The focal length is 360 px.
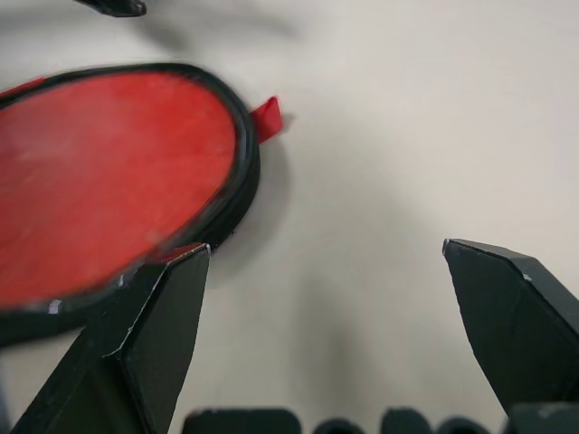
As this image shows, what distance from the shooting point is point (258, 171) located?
193 mm

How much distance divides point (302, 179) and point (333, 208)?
0.026m

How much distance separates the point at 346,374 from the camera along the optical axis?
0.141m

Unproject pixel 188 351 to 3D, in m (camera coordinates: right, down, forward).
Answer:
(-0.023, 0.031, 0.083)

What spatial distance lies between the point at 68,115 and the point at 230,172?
117 millimetres

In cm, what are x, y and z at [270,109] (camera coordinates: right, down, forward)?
(-1.0, -6.7, 21.5)

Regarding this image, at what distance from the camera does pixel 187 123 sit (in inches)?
8.08

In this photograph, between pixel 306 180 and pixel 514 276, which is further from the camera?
pixel 306 180

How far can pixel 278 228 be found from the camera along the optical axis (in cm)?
18.4

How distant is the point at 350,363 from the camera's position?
143 mm

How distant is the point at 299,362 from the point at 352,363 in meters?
0.021

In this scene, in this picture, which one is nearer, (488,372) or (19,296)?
(488,372)

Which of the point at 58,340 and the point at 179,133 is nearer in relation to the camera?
the point at 58,340

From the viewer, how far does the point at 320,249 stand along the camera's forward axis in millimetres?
176

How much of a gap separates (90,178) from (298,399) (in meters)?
0.151

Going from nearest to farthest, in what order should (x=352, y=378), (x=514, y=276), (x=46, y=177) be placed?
1. (x=514, y=276)
2. (x=352, y=378)
3. (x=46, y=177)

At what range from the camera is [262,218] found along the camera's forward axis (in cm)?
18.8

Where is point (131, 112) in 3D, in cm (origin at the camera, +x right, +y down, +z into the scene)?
(-9.4, -6.4, 21.1)

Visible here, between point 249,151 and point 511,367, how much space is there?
0.497ft

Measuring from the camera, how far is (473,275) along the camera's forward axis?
87 millimetres

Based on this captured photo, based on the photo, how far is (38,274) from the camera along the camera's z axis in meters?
0.158

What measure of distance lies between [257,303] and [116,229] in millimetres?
77

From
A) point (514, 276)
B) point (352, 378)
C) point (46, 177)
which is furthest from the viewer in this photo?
point (46, 177)
